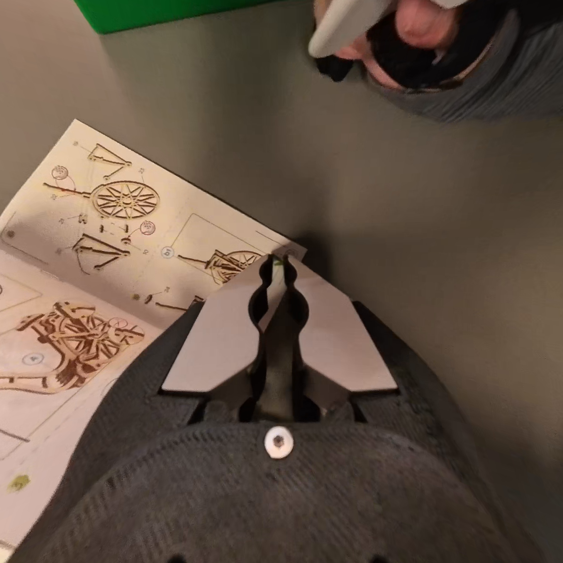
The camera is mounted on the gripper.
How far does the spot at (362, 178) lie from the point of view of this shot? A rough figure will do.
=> Approximately 17cm.
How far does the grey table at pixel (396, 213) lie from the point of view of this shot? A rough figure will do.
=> Approximately 17cm.
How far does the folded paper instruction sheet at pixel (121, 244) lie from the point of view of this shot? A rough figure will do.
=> Approximately 14cm.
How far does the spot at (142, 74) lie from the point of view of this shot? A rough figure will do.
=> Approximately 15cm.
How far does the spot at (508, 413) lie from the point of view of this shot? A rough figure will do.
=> Approximately 17cm.
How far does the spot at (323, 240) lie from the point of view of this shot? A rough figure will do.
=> Approximately 16cm.
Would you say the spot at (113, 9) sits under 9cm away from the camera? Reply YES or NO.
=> NO
